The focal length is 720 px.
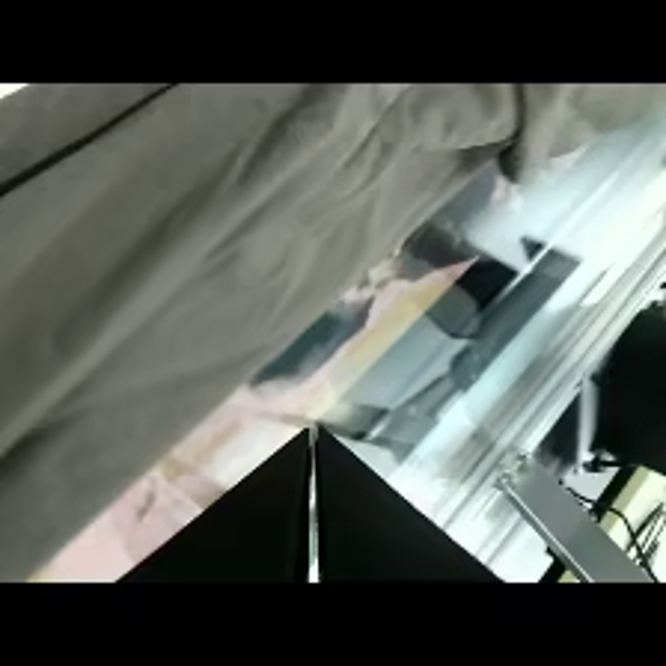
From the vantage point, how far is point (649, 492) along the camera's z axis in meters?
0.87

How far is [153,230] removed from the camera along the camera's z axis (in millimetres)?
245

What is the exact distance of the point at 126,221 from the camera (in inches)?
9.41

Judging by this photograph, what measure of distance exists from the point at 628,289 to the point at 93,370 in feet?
1.73

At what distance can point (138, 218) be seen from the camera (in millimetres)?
241

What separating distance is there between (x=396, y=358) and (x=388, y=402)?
0.102ft

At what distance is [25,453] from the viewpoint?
0.798ft

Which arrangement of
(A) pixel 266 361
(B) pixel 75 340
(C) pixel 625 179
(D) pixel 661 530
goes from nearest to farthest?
(B) pixel 75 340
(A) pixel 266 361
(C) pixel 625 179
(D) pixel 661 530

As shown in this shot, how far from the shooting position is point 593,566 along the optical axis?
46.5 centimetres

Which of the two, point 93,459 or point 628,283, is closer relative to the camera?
point 93,459

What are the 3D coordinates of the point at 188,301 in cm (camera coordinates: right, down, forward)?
(-4.6, -1.6, 26.7)

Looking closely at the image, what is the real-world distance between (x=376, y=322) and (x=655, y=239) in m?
0.42

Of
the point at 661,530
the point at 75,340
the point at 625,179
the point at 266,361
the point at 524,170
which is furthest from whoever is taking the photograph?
the point at 661,530

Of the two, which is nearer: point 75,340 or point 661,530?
point 75,340

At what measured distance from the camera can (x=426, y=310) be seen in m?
0.41

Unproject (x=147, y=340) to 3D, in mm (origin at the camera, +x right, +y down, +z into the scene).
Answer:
(-60, -2, 261)

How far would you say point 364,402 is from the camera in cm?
40.1

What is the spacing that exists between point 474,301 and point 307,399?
5.91 inches

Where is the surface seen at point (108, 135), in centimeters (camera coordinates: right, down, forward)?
(-6.4, -6.6, 22.3)

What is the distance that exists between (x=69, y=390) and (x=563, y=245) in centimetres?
38.5

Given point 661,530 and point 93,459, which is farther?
point 661,530

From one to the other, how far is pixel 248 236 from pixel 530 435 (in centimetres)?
35.4

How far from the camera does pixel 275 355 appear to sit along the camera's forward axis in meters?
0.32
